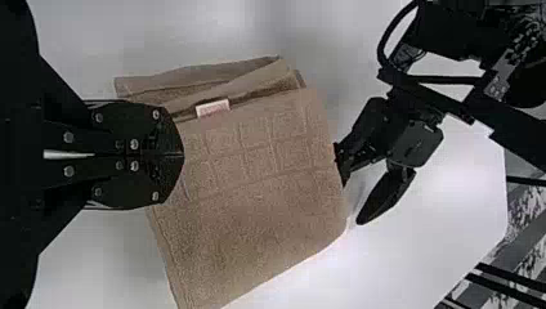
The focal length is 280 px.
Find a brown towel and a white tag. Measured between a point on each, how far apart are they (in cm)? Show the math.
Brown towel: pixel (253, 214), depth ≈ 25.9 cm
White tag: pixel (216, 106), depth ≈ 23.6 cm
Gap across the image ≈ 10.1 cm
Depth gap = 25.9 - 23.6 = 2.3 cm
Straight-line distance = √(gap across the image² + depth gap²) = √(10.1² + 2.3²) = 10.4 cm
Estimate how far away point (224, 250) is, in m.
0.25
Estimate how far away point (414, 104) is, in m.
0.26
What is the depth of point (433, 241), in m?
0.49
